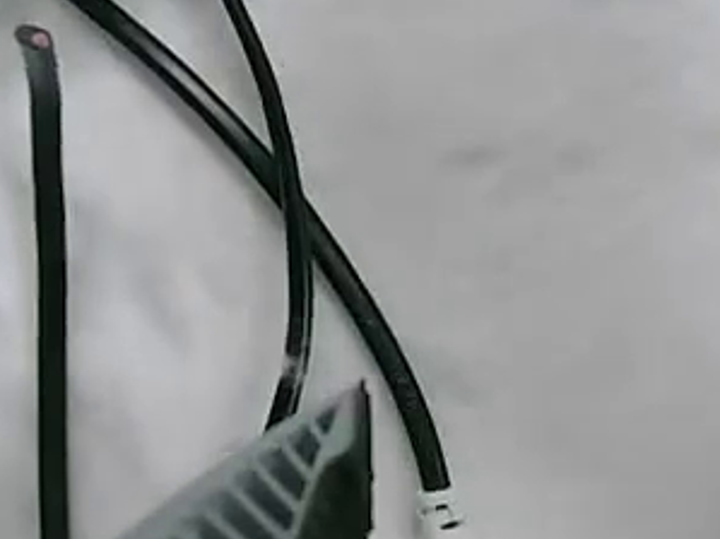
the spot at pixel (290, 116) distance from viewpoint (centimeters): 21.2
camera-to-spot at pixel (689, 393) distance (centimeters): 20.5
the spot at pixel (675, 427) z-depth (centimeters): 20.6
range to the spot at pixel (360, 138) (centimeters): 21.0
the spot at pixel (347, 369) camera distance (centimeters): 21.3
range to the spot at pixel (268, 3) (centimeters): 21.1
